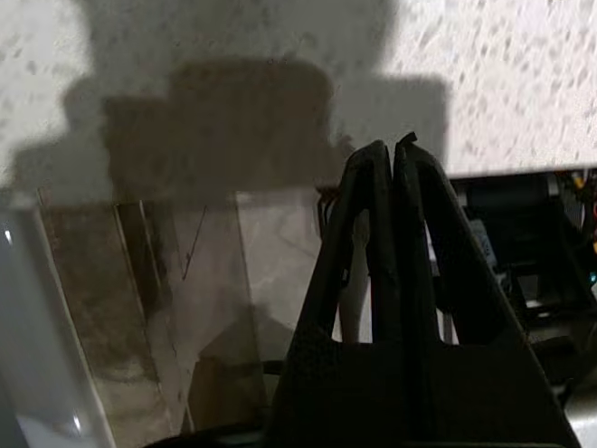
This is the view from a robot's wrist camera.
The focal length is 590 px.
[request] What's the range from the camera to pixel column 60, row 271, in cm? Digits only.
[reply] 54.6
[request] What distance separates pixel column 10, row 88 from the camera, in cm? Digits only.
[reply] 18.1
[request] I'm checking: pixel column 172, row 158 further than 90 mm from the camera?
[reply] Yes.
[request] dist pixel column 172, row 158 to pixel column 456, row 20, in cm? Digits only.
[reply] 10.0
